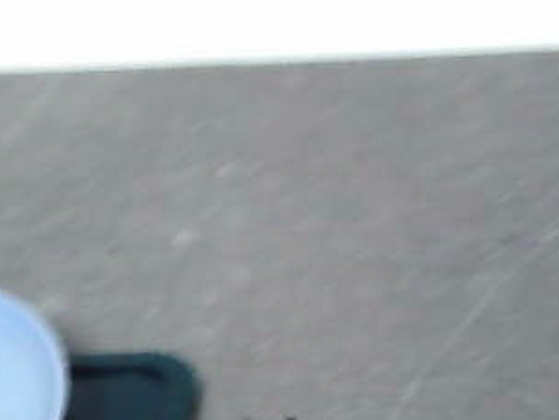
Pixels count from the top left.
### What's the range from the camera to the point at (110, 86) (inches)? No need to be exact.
28 inches

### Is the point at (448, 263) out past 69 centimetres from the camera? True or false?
false

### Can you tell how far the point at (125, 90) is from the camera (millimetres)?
690 millimetres

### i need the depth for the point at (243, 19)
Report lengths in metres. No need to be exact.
0.70 metres

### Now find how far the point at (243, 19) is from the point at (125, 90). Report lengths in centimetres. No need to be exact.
12 centimetres

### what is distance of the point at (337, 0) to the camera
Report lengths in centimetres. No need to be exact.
69 centimetres

